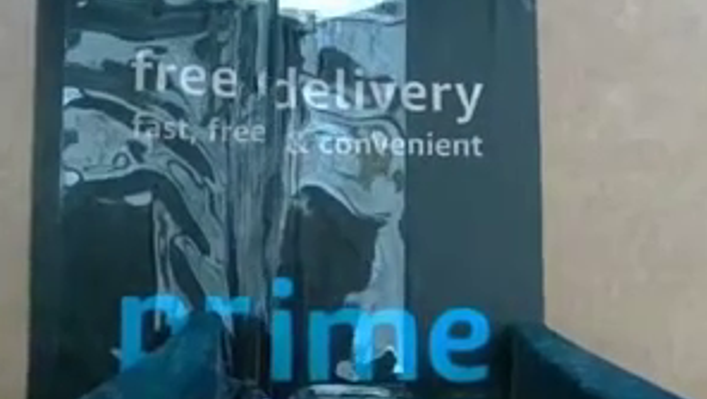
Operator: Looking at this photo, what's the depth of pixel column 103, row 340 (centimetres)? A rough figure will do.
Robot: 11
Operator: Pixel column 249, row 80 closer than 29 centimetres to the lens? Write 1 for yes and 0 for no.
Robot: 1
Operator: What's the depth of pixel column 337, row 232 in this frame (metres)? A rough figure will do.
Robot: 0.12
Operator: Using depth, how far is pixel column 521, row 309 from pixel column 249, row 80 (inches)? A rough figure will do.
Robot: 2
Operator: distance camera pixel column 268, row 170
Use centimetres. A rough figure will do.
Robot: 12
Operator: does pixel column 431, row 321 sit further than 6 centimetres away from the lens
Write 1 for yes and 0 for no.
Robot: 1
